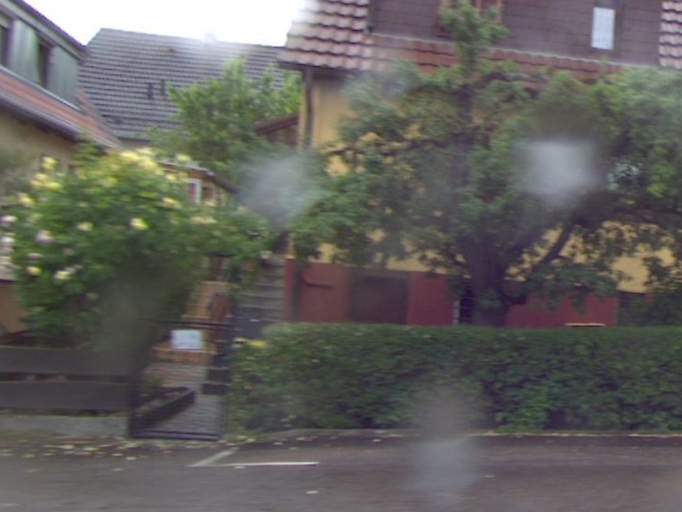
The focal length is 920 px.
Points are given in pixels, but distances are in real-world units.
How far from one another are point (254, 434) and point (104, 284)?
7.38 feet

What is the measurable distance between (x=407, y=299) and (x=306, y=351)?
144 inches

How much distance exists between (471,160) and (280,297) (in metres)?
4.87

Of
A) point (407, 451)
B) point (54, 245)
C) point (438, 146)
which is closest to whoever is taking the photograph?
point (407, 451)

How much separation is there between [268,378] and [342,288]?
3557mm

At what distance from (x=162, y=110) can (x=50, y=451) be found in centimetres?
2164

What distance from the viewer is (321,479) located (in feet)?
34.1

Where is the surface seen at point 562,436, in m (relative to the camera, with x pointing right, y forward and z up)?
(2.49, 10.07, -1.96)

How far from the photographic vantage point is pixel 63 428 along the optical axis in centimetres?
1081

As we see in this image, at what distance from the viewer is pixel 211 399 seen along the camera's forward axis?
1305 cm

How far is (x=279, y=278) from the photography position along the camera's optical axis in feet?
54.6

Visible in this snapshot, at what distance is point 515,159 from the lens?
9123 mm

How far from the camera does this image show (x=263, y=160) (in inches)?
428

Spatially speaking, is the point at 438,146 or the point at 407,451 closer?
the point at 407,451

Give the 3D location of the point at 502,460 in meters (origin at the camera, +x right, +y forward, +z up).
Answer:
(1.84, 10.27, -2.25)

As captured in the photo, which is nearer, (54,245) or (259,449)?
(259,449)

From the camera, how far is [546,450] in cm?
847

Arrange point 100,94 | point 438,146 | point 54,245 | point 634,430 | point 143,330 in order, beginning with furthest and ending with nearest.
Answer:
point 100,94 > point 143,330 > point 438,146 > point 54,245 > point 634,430

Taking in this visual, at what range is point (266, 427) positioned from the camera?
1057cm

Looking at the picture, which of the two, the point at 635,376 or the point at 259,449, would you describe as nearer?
the point at 259,449

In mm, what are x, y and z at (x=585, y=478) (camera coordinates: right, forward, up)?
(2773, 10081, -2453)

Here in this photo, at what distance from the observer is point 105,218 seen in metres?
10.5

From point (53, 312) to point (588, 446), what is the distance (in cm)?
596
